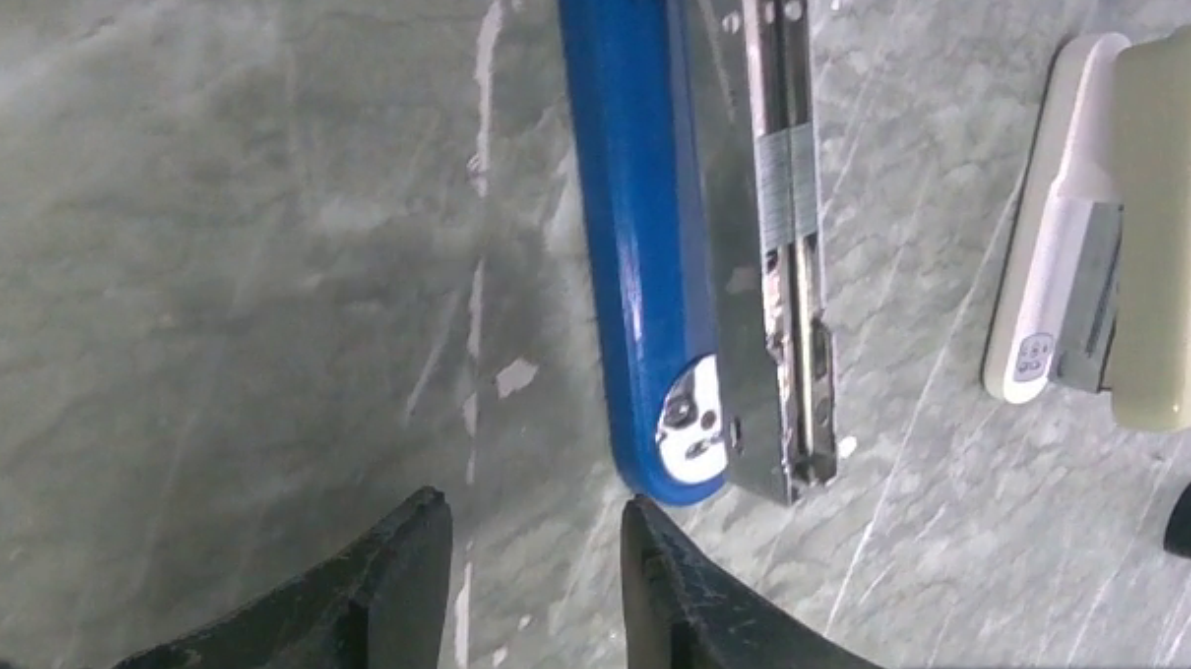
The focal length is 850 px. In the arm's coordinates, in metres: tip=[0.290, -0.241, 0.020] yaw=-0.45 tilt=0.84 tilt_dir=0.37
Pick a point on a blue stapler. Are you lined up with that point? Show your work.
Blue stapler: at (682, 0)
Going straight down, the gripper lands at: (486, 480)
Gap right in the picture ≈ 0.022 m
Gap up in the picture ≈ 0.082 m
Picture right, in the arm's axes = (cos(yaw), sin(yaw)) = (cos(-0.45), sin(-0.45)) = (0.900, -0.435)
Picture up, in the arm's axes = (-sin(yaw), cos(yaw)) = (0.435, 0.900)
Move = gap right × picture right + gap up × picture up = 0.022 × (0.900, -0.435) + 0.082 × (0.435, 0.900) = (0.055, 0.064) m
New position = tip + move = (0.290, -0.241) + (0.055, 0.064) = (0.345, -0.177) m
Distance to move = √(0.055² + 0.064²) = 0.084 m
Lined up (within 0.02 m)? 0.084 ≥ 0.02, so no
